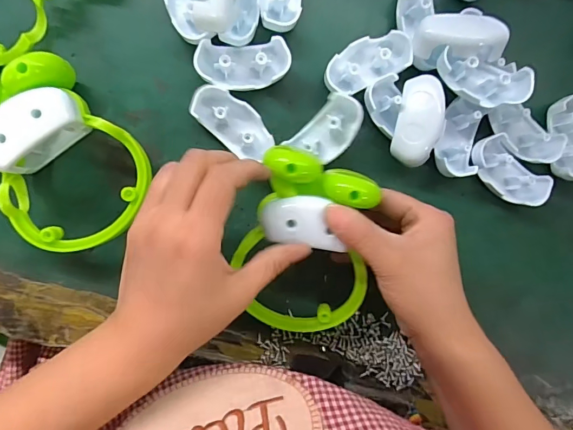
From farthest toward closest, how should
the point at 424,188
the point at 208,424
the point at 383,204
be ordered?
the point at 424,188, the point at 383,204, the point at 208,424

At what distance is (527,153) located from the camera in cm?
33.7

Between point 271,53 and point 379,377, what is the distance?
0.899ft

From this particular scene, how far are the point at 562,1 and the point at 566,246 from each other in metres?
0.20

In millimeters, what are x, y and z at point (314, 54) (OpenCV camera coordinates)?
(22, -127, 319)

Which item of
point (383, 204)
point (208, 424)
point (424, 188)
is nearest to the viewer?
point (208, 424)

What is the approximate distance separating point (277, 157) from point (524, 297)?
0.25 meters

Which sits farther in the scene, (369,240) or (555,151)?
(555,151)

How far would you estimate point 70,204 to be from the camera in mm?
305

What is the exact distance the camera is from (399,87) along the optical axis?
310 millimetres

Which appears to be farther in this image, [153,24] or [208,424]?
[153,24]

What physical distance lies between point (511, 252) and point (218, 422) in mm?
270

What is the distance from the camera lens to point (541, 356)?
13.79 inches

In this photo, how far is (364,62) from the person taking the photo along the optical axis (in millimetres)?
317

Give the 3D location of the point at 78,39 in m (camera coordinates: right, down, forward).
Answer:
(-0.156, -0.132, 0.302)

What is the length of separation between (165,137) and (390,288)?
0.656 ft

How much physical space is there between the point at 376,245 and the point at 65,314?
0.24m

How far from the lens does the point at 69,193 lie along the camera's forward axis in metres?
0.31

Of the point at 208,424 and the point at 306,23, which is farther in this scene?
the point at 306,23

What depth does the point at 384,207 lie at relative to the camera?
0.950 ft

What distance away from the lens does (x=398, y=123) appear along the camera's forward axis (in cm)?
30.4

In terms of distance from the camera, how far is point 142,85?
30.7cm

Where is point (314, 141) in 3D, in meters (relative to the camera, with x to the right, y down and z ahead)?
(0.022, -0.058, 0.315)
